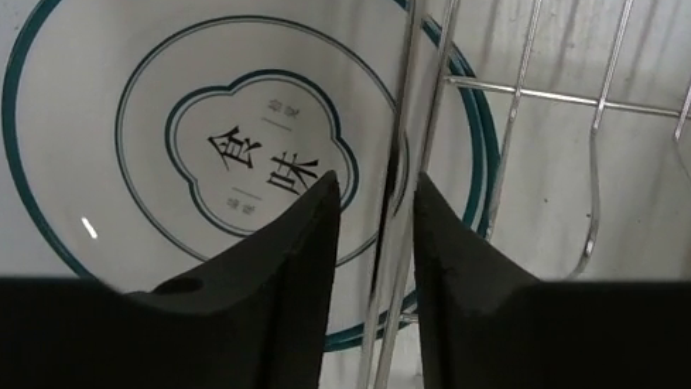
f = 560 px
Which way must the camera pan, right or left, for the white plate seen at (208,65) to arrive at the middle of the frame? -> left
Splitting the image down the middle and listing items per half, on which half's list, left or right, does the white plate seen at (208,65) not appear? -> right
